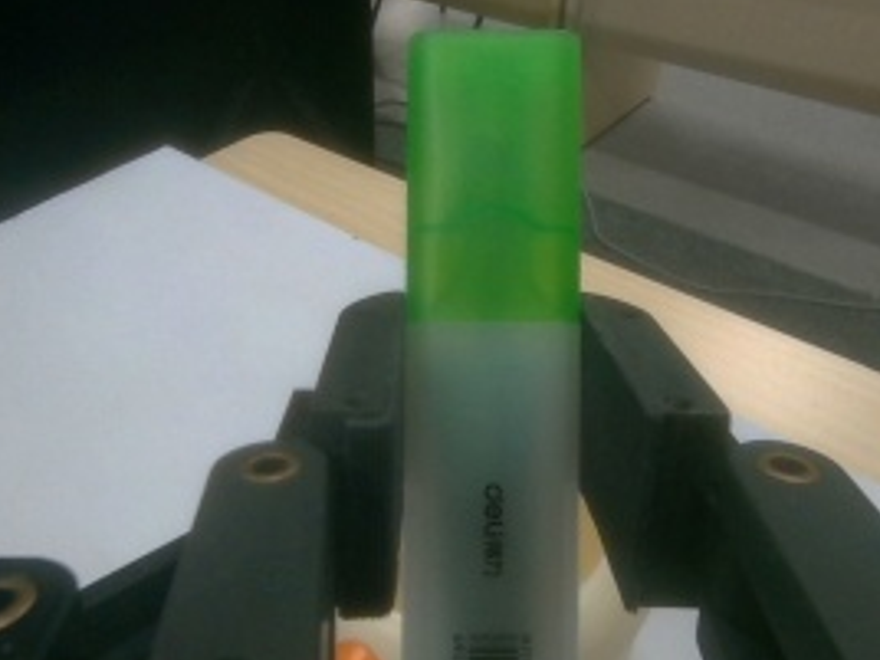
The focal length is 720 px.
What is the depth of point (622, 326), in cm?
8.7
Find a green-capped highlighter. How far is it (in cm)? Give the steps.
Pixel: (497, 80)
Edges: (409, 363), (577, 365)
Size in the image = sqrt((577 - 409)^2 + (365 - 363)^2) = 168 px
Physical size ≈ 1.9 cm
Distance = focal length * physical size / size in the image = 720 * 1.9 / 168 = 8.1 cm
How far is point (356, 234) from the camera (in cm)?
48.4
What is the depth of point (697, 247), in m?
1.610
